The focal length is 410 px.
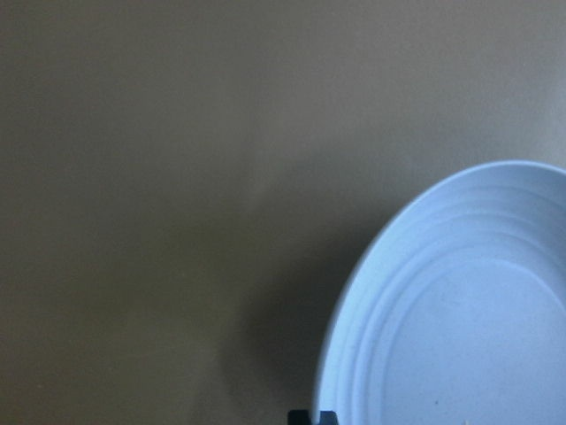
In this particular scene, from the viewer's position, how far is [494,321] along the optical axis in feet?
0.68

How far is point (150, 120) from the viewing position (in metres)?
0.18

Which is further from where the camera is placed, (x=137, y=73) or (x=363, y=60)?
(x=363, y=60)

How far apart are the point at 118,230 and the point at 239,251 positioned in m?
0.05

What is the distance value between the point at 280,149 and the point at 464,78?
0.11 metres

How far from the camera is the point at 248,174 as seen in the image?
0.19 metres

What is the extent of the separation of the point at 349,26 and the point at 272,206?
9.6 centimetres

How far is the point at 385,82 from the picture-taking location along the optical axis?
204 millimetres

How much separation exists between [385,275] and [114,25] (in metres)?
0.16

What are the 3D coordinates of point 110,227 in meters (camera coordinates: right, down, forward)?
(-0.072, 0.005, 0.172)

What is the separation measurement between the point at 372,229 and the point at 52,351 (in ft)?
0.49

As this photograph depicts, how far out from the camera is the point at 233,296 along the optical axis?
18.4 centimetres

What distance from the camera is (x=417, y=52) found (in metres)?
0.21

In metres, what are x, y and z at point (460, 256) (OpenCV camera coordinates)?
(0.087, 0.020, 0.201)

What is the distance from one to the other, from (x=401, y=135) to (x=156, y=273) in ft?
0.44

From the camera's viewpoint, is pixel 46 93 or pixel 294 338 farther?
pixel 294 338

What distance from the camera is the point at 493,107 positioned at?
0.22 metres

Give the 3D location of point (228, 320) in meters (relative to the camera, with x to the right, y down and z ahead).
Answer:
(-0.024, 0.047, 0.184)

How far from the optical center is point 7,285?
0.16m

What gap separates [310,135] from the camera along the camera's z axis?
19.4 cm

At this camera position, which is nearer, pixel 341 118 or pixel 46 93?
pixel 46 93
